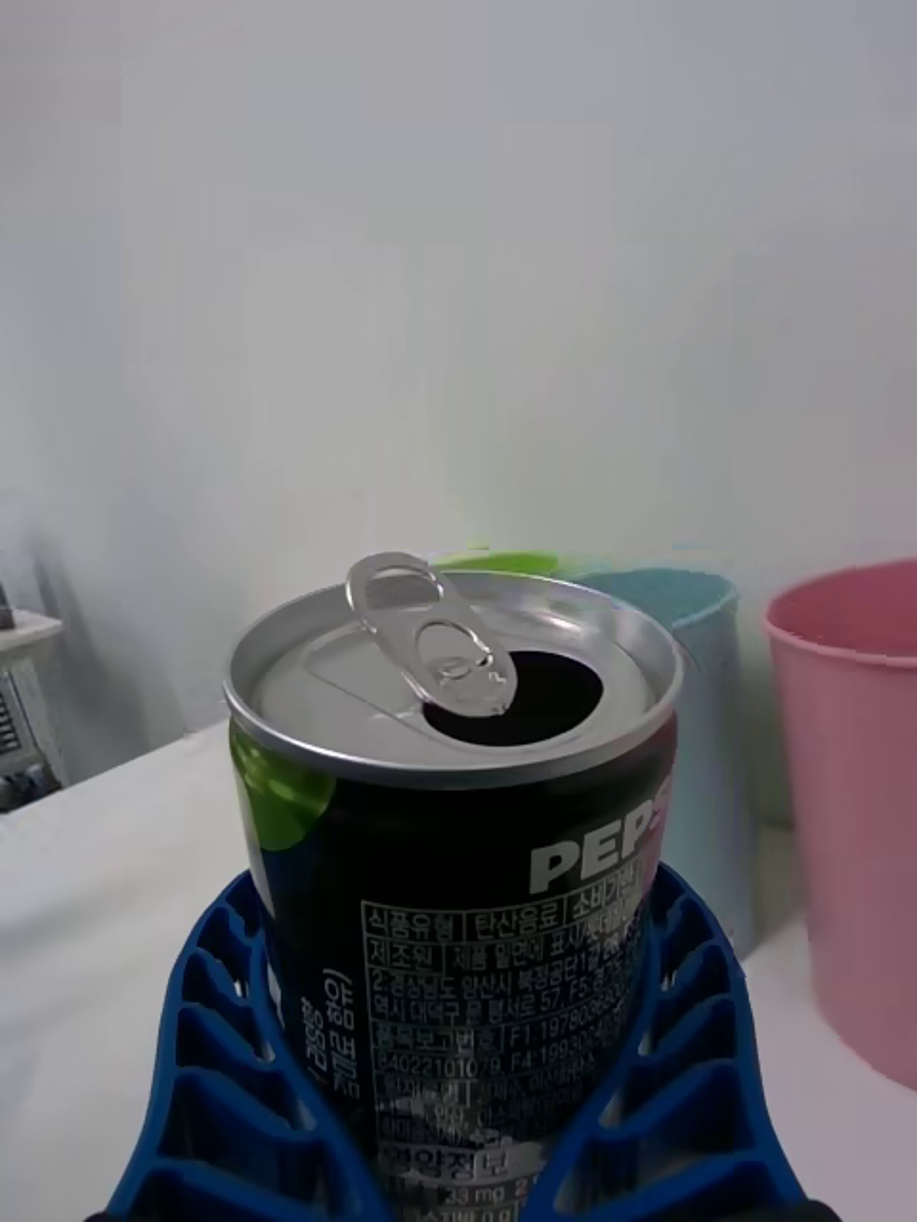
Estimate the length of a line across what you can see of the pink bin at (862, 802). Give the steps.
Physical size ≈ 24.3 cm
Edge pixels: (840, 571), (840, 1039)
Apparent size = 1039 - 571 = 468 px
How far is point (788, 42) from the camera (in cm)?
40.9
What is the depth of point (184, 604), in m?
1.28
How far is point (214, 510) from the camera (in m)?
1.09
